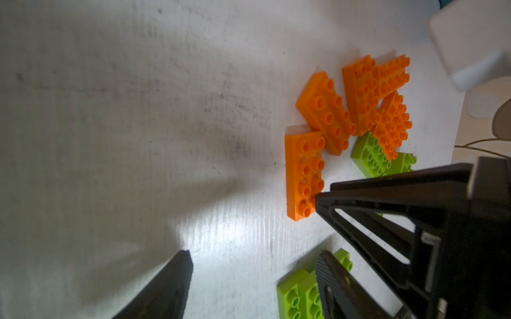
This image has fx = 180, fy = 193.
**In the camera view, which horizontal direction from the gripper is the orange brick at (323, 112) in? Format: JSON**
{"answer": "right"}

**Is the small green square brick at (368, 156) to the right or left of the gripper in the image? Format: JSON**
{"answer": "right"}

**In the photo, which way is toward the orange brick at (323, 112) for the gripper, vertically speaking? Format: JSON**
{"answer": "up"}

